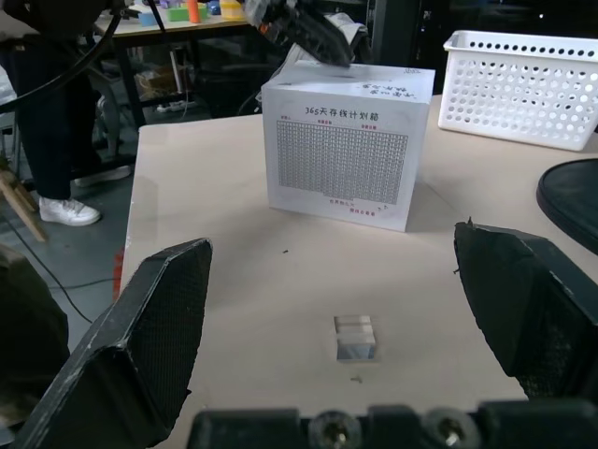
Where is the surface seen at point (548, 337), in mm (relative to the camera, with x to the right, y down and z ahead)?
(46, 20, 65)

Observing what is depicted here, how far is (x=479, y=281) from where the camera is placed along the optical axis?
0.087m

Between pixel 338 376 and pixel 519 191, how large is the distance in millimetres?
356

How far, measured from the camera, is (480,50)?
52.4 cm

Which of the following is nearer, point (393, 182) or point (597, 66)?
point (393, 182)

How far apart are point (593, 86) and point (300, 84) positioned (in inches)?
15.64

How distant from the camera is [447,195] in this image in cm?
45.8

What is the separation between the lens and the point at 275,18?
14.25 inches

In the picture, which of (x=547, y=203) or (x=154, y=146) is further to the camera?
(x=154, y=146)

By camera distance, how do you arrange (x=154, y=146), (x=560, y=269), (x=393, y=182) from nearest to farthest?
(x=560, y=269)
(x=393, y=182)
(x=154, y=146)

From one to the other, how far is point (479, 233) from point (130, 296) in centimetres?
7.7

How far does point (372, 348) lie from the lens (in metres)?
0.270

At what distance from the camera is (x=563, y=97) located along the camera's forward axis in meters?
0.497

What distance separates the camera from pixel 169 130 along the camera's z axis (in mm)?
652

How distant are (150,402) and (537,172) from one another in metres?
0.568

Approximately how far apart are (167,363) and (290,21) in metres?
0.374

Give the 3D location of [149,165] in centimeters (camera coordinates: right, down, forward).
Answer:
(-21.4, -8.8, 54.2)

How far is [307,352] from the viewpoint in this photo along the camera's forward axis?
282 mm

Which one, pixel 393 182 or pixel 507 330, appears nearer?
pixel 507 330

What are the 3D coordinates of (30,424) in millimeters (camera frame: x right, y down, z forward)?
(-36, 27, 49)

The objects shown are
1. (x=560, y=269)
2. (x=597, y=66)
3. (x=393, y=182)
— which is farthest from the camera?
(x=597, y=66)

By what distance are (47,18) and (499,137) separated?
0.587 metres

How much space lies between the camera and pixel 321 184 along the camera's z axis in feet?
1.322
